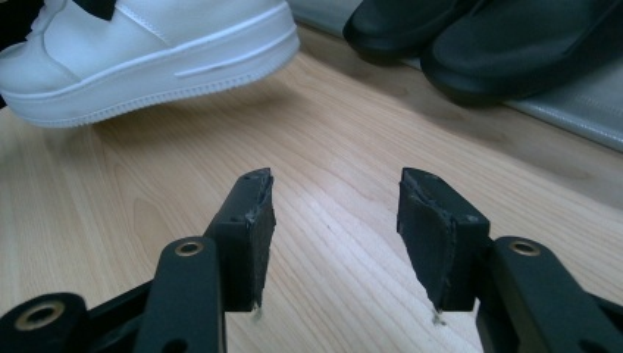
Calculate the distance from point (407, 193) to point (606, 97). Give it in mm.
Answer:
212
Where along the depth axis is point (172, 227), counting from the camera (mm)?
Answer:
241
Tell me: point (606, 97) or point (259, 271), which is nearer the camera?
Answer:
point (259, 271)
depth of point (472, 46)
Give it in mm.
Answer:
223
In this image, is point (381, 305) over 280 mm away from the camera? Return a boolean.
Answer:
False
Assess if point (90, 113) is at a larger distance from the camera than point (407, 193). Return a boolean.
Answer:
True
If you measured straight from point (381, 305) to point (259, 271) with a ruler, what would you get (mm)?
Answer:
121
